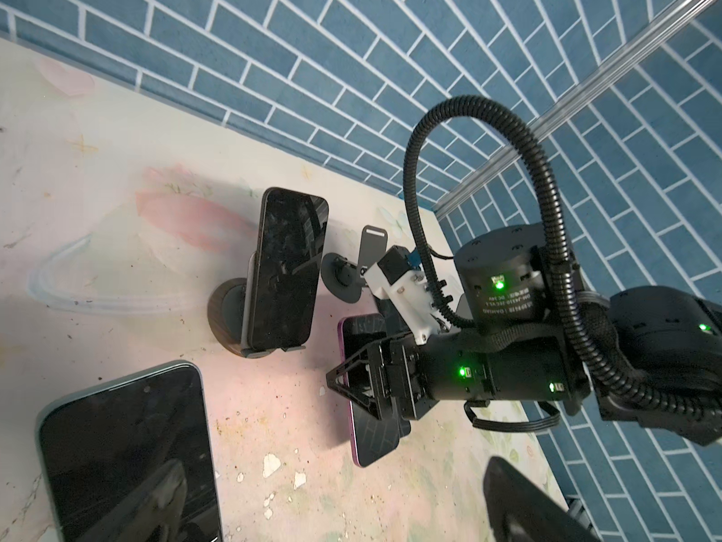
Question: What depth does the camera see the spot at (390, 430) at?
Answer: Around 34.7 centimeters.

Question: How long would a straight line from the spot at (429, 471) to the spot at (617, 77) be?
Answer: Around 79.8 centimeters.

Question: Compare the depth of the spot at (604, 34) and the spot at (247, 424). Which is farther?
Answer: The spot at (604, 34).

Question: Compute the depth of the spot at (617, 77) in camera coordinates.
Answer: Around 69.9 centimeters.

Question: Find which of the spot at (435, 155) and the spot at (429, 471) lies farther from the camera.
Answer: The spot at (435, 155).

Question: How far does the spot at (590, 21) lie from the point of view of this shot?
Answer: Around 60.9 centimeters.

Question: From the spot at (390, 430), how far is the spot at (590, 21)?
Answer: Around 72.8 centimeters.

